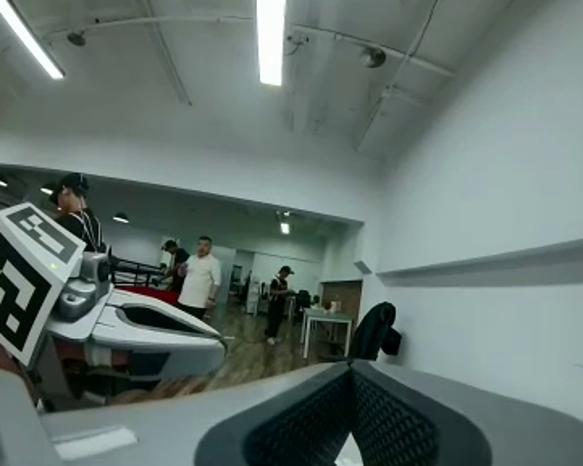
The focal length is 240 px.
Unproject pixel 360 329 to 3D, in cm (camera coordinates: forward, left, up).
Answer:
(209.8, -61.8, -91.4)

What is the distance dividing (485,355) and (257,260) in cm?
530.4

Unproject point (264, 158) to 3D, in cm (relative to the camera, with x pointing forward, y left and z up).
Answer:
(321.6, 38.0, 97.3)

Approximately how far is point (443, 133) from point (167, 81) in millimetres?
3355

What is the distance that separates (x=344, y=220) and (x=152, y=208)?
5110mm

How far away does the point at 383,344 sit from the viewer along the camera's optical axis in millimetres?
1994

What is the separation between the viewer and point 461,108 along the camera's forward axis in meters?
1.41

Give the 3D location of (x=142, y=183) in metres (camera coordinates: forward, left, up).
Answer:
(3.183, 2.014, 0.662)

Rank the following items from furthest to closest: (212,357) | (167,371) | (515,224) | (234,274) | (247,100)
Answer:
(234,274) > (247,100) > (515,224) > (212,357) > (167,371)

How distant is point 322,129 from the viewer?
10.627 ft

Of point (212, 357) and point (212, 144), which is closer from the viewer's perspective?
point (212, 357)

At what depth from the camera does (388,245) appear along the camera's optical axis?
2.52 meters

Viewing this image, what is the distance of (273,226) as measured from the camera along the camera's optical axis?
5.99 metres

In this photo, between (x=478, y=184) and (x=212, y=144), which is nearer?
(x=478, y=184)

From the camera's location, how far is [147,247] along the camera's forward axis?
234.65 inches

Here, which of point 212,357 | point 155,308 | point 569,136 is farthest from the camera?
point 569,136

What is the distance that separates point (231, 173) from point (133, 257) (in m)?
4.42

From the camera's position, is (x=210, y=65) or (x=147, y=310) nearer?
(x=147, y=310)

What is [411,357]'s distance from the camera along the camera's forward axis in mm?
1845

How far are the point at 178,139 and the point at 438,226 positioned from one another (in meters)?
3.35

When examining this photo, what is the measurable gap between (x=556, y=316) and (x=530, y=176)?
672 mm

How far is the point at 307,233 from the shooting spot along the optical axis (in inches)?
234.85

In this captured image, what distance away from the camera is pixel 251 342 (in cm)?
433.1
